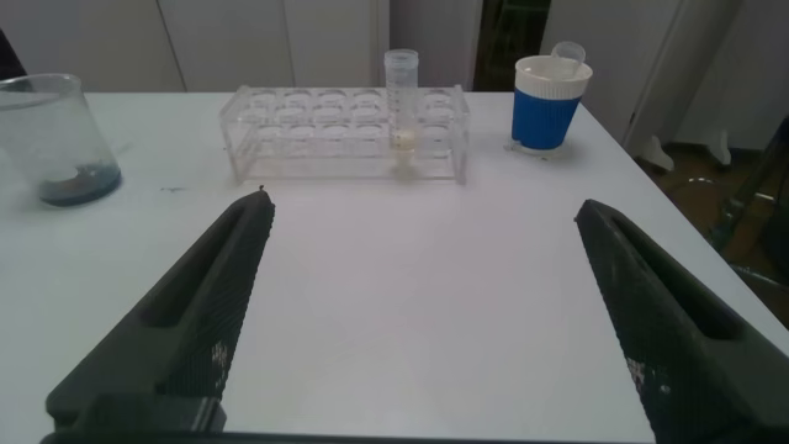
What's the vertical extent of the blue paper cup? 8.8 cm.
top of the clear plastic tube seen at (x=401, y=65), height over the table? 11.6 cm.
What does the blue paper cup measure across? 6.3 cm.
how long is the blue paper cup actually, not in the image 10.2 cm.
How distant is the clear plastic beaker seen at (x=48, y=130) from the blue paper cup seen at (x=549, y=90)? 46.1 cm.
